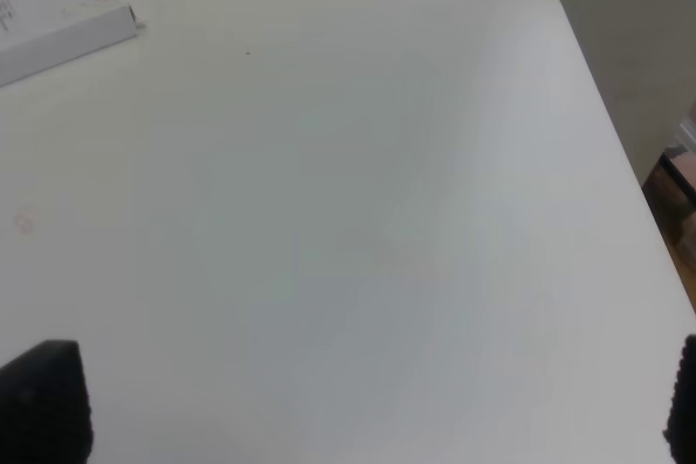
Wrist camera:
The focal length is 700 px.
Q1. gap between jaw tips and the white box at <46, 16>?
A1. approx 40.6 cm

